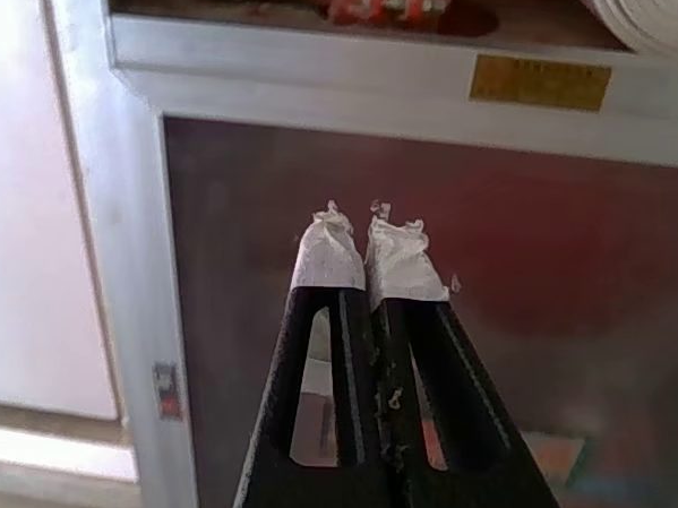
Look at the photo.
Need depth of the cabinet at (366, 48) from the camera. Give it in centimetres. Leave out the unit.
52.8
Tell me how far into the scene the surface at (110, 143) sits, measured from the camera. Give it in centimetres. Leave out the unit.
60.3
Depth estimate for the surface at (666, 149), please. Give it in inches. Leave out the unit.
21.7
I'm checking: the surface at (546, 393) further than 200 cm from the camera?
Nope
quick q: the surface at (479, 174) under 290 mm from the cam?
Nope
